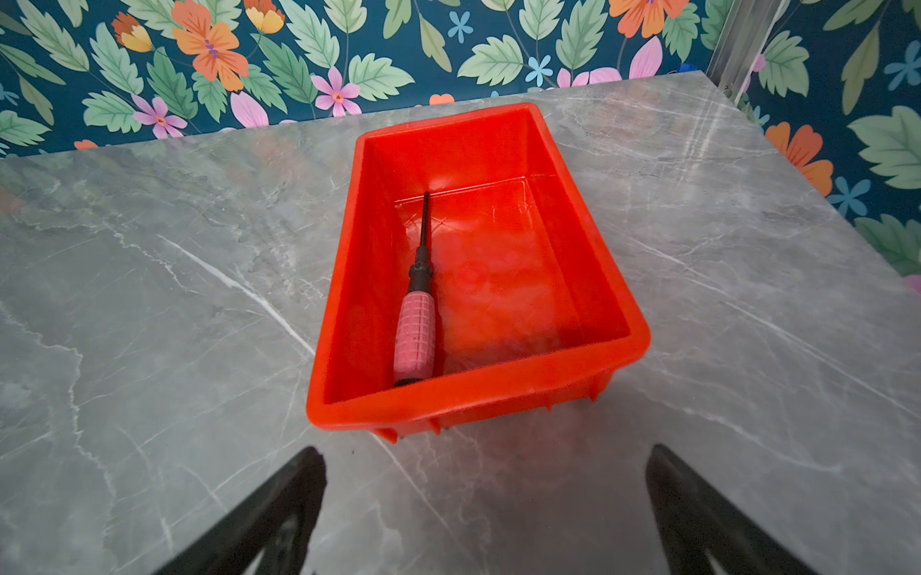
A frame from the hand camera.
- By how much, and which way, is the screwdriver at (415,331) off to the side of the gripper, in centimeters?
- 2.9 centimeters to the left, more or less.
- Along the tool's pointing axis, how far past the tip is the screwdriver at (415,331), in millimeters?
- Around 83 millimeters forward.
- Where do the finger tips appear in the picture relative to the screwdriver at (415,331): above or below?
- The finger tips appear below the screwdriver at (415,331) in the picture.
